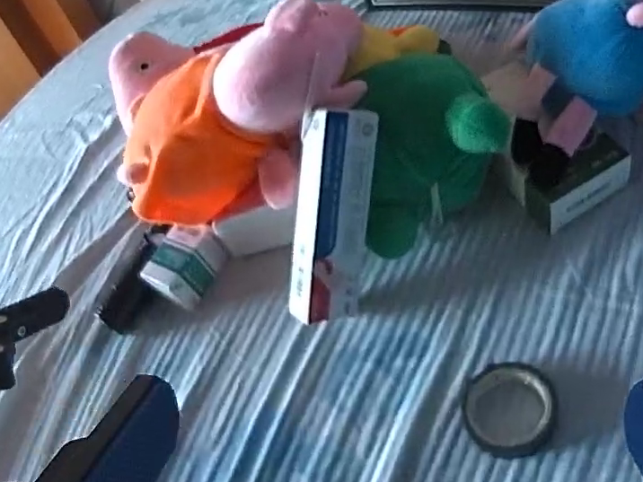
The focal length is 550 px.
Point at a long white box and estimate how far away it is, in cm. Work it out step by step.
Position in the image: (333, 227)
Edges: (324, 323), (340, 111)
Apparent size = √((340 - 324)² + (323 - 111)²) = 213 px
True size ≈ 13.4 cm
Distance = focal length × true size / apparent size = 550 × 13.4 / 213 = 34.6 cm
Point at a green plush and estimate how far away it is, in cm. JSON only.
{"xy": [423, 137], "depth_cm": 34.2}
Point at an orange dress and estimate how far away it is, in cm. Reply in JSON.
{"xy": [207, 119], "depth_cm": 33.2}
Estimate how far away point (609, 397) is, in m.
0.301
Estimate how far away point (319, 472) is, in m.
0.311
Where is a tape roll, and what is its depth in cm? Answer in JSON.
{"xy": [508, 408], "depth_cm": 30.9}
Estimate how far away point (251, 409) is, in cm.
34.4
